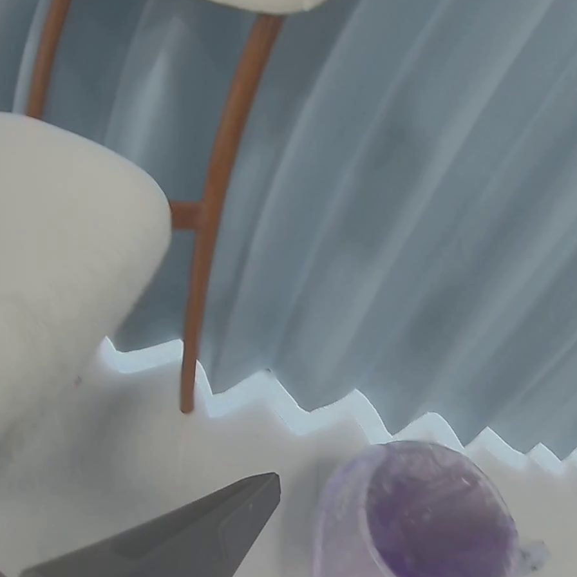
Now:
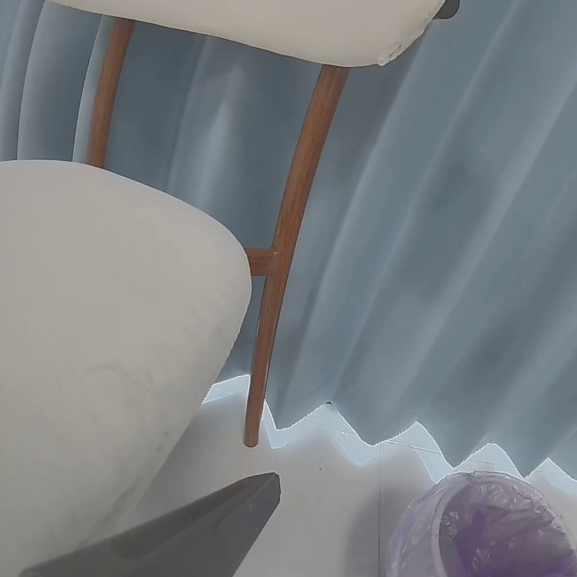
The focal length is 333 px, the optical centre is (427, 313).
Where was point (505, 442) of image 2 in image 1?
[447, 412]
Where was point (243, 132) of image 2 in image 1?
[180, 84]
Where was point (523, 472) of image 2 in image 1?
[464, 443]
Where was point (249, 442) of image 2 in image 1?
[185, 408]
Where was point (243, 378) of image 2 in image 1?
[177, 342]
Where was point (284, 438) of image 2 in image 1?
[222, 405]
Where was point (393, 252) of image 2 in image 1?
[330, 211]
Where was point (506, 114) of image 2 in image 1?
[450, 75]
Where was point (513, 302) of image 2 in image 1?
[453, 270]
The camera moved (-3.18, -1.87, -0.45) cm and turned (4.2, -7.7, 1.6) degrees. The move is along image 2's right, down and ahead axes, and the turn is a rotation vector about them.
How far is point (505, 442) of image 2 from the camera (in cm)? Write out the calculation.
Same point in image 1: (447, 412)
Lens distortion: too large to triangulate
Depth by eye ≈ 78.7 cm
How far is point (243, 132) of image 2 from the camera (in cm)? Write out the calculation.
Same point in image 1: (180, 84)
Lens distortion: too large to triangulate
Depth by eye ≈ 35.5 cm
